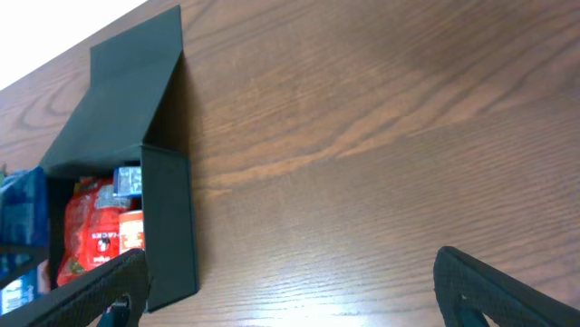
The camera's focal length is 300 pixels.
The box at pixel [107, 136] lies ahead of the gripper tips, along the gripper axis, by 0.282 m.
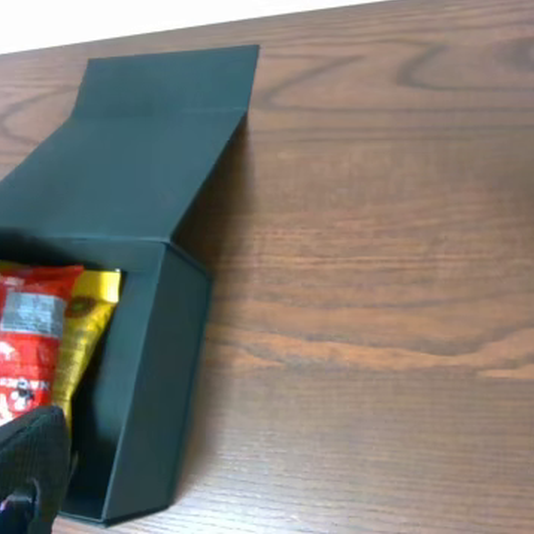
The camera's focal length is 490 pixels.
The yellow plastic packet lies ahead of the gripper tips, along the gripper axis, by 0.281 m.
